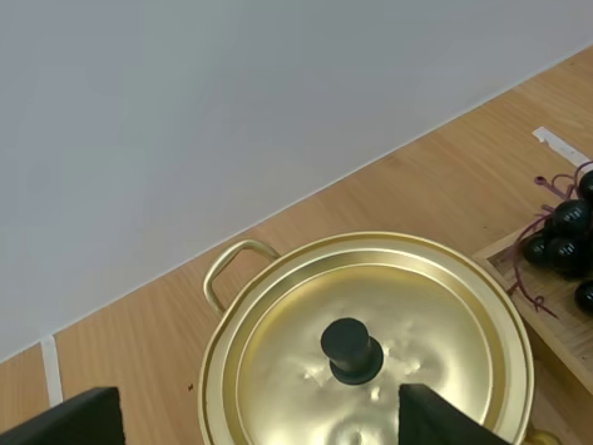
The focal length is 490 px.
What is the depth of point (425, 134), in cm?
43.9
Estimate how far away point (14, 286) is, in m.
0.372
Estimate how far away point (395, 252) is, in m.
0.283
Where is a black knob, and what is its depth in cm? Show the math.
Location: (350, 347)
Opposite edges: (336, 320), (367, 381)
Span in the image = √((367 - 336)² + (381 - 320)²) = 68 px
Actual span ≈ 3.4 cm
Depth = focal length · actual span / span in the image = 490 · 3.4 / 68 = 24.5 cm
